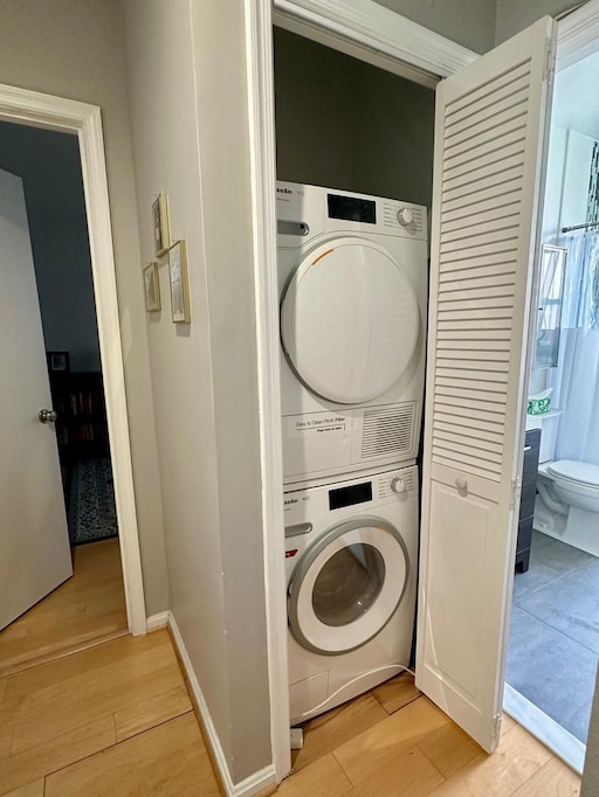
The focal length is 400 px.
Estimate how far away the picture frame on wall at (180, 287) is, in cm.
102.3
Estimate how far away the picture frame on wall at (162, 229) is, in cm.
115.8
